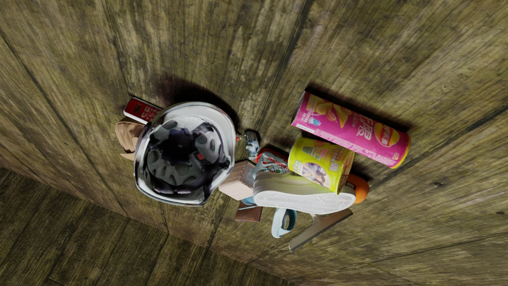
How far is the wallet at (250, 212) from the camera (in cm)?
129.6
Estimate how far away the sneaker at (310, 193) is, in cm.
86.4
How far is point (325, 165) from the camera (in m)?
0.745
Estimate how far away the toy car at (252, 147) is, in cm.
91.5
